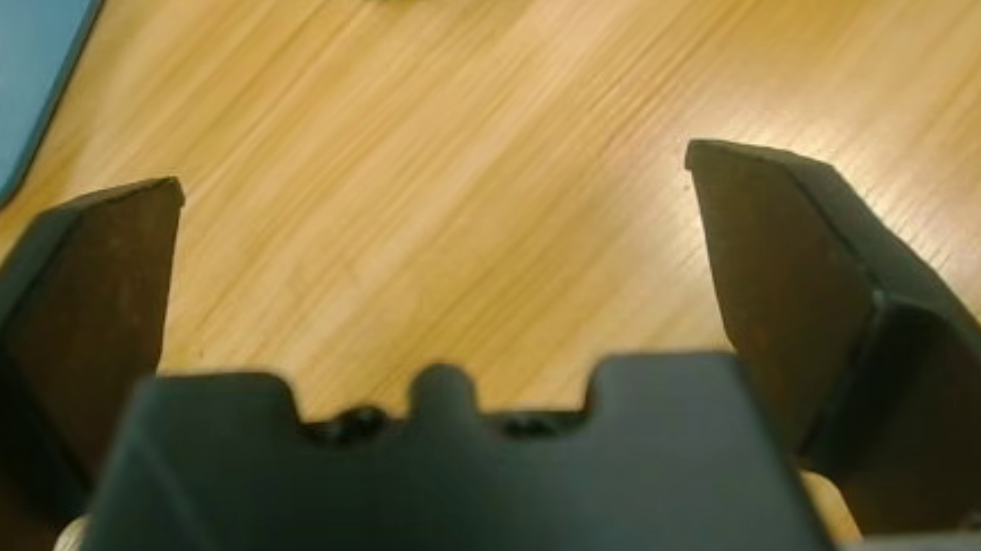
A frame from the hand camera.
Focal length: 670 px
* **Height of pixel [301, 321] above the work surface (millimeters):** 0
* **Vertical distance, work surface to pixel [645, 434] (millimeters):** 226
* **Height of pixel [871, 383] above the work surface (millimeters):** 196
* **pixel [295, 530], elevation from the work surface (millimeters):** 233
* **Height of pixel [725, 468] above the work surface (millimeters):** 227
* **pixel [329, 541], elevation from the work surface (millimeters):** 233
